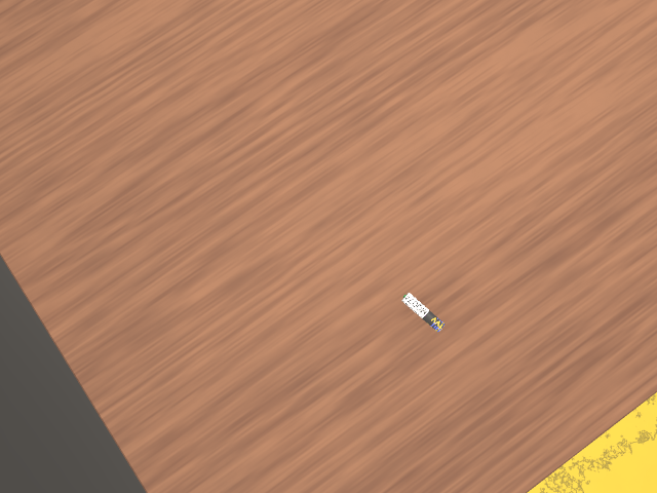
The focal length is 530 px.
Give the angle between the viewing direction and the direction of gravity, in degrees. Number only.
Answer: 9
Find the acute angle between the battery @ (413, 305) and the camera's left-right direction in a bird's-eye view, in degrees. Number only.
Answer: 42
